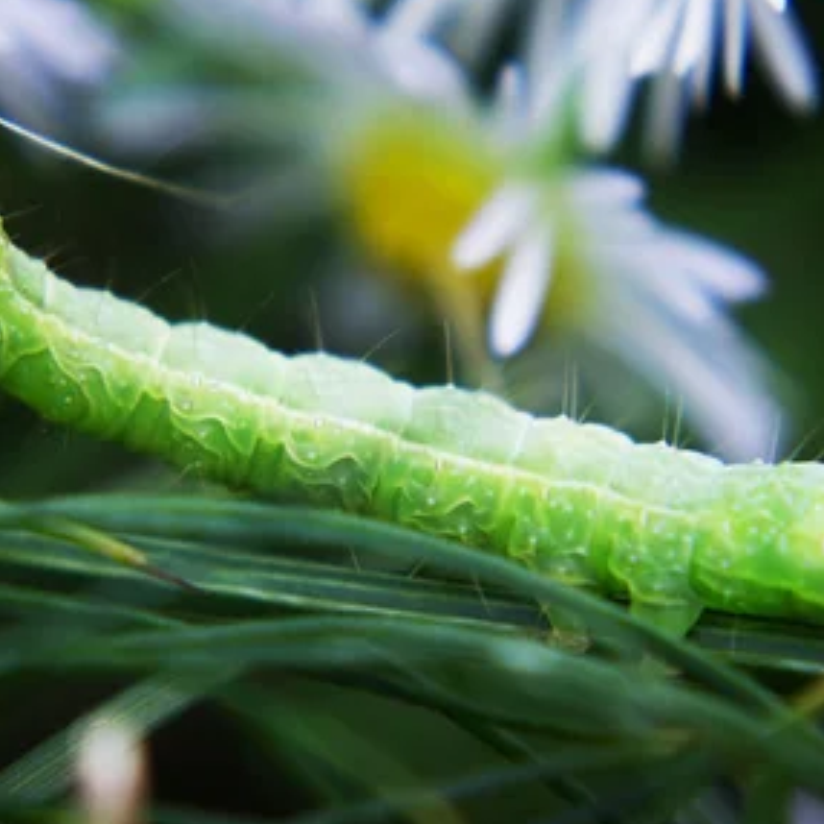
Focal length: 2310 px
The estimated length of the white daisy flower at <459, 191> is 2.0 cm.
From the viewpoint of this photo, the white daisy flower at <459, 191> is 6.3 cm away.
